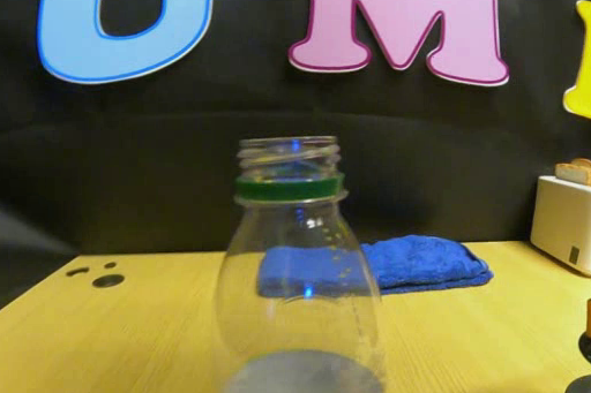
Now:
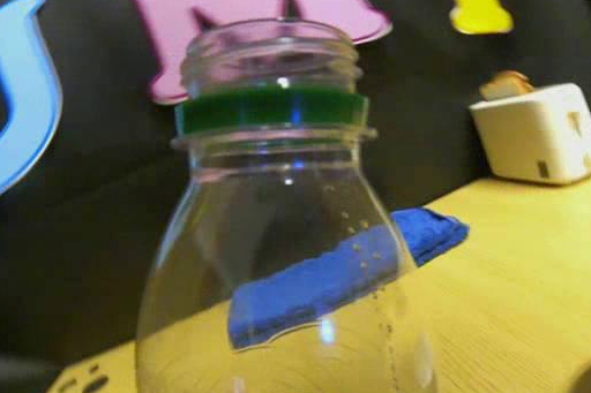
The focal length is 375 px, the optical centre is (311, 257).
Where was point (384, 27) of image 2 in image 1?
[503, 79]
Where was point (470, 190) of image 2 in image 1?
[505, 246]
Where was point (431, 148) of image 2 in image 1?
[492, 196]
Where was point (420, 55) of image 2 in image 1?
[520, 116]
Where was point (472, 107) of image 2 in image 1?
[542, 177]
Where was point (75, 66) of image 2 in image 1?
[233, 4]
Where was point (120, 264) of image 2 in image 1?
[185, 187]
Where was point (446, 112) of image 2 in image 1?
[518, 171]
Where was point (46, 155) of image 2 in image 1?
[171, 68]
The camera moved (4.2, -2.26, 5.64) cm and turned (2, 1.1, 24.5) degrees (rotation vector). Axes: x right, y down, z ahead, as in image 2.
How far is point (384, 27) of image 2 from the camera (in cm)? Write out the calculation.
Match in image 1: (503, 79)
Lens distortion: too large to triangulate
Depth ≈ 46.0 cm
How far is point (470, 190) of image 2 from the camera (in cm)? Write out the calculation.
Match in image 1: (505, 246)
Lens distortion: too large to triangulate
Depth ≈ 61.8 cm
